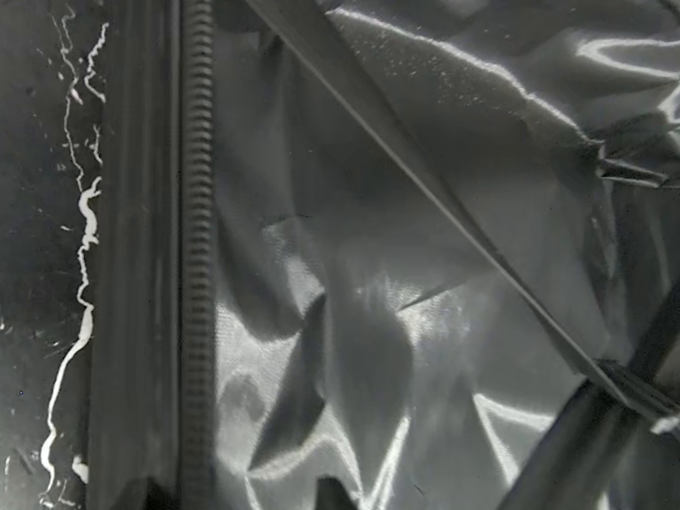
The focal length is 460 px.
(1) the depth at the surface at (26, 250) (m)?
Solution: 0.141 m
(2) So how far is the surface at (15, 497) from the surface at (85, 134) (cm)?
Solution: 12.0 cm
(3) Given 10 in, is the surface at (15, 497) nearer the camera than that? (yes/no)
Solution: yes
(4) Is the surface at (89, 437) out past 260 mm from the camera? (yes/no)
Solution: no
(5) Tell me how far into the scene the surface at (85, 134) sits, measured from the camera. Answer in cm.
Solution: 15.5 cm
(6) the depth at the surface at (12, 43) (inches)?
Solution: 5.4 in
